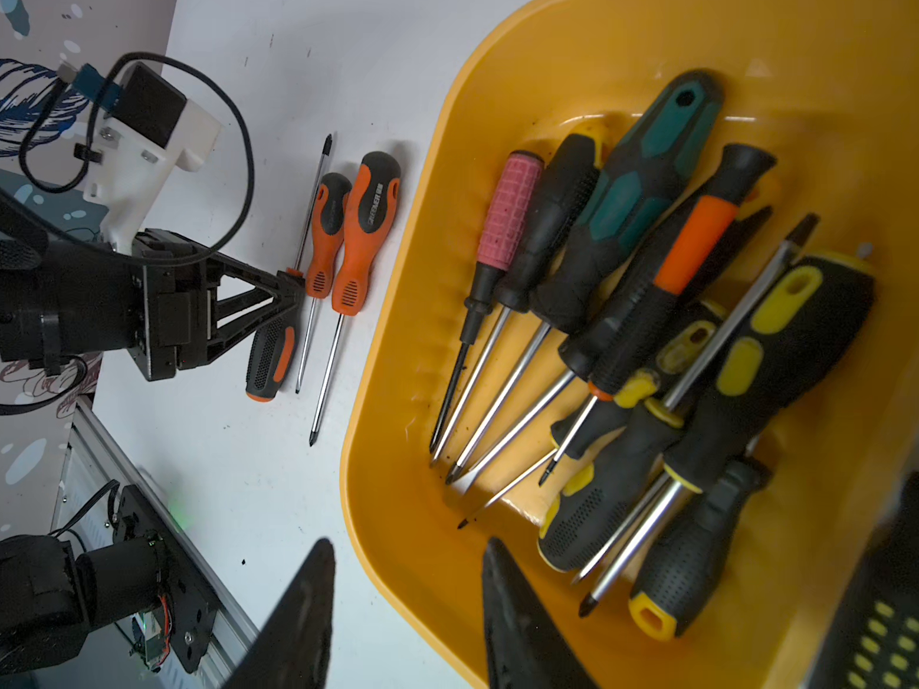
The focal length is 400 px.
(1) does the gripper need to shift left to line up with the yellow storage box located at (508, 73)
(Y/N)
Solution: N
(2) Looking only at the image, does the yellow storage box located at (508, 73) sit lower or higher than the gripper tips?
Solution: higher
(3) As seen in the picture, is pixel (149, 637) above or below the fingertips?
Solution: below
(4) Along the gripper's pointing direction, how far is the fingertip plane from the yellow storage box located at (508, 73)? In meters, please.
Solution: 0.145 meters
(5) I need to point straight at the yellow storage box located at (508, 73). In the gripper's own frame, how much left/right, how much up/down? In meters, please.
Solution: 0.046 meters right, then 0.105 meters up
